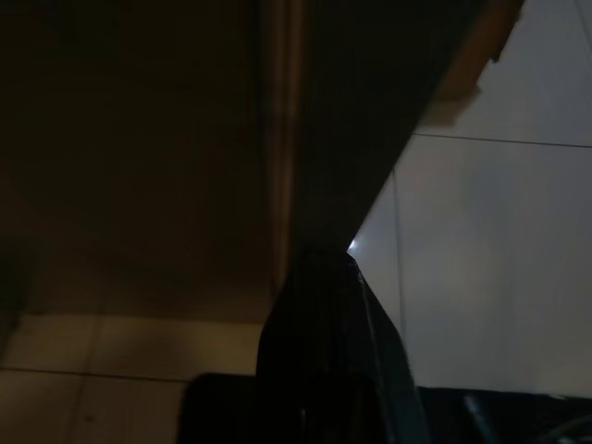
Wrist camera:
Question: Report the point-to-point distance between the surface at (499, 261) and the surface at (536, 242).
Answer: approximately 0.094 m

Question: Tell me how far into the scene the surface at (576, 249) sits, measured from the camera.
Answer: approximately 0.774 m

Question: In three-dimensional space, how far apart are the surface at (520, 241) and the surface at (479, 112)?
Answer: approximately 0.306 m

